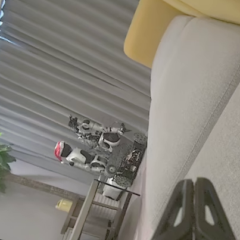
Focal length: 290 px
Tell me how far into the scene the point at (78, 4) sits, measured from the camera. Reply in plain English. Seen from the camera, the point at (78, 4) lies at a depth of 12.3 ft.
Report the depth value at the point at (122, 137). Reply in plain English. The distance between the camera and the point at (122, 137) comes out to 12.2 ft.
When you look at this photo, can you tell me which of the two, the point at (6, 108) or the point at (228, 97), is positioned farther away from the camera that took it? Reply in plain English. Between the point at (6, 108) and the point at (228, 97), the greater distance from the camera belongs to the point at (6, 108).
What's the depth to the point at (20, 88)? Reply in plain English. The point at (20, 88) appears at a camera distance of 13.7 ft.
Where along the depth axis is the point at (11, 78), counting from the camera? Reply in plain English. The estimated depth of the point at (11, 78) from the camera is 13.6 ft.
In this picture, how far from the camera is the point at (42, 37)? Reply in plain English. The range from the camera to the point at (42, 37) is 13.0 ft.
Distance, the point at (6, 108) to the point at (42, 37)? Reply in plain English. The point at (6, 108) and the point at (42, 37) are 3.5 ft apart.
